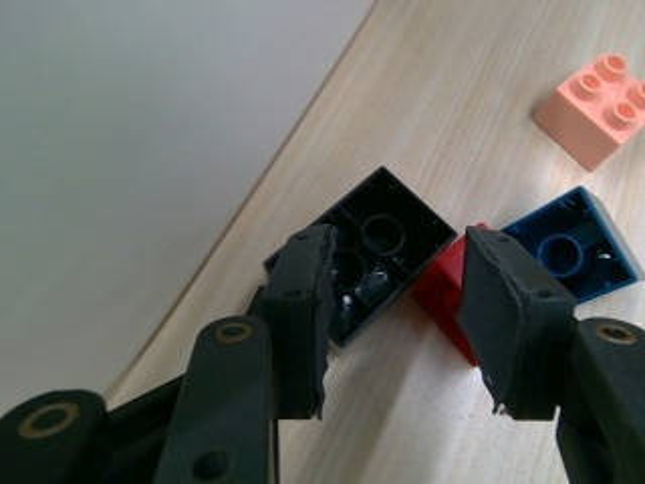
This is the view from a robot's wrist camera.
please estimate depth for the point at (x=454, y=402)
I need it in cm. A rough figure will do.
=> 13 cm
Depth to the point at (x=529, y=164), please. I need it in cm. A rough figure will do.
=> 16 cm
How far off is the point at (x=430, y=446) from the point at (x=295, y=339)? I need it in cm. A rough figure will do.
=> 8 cm
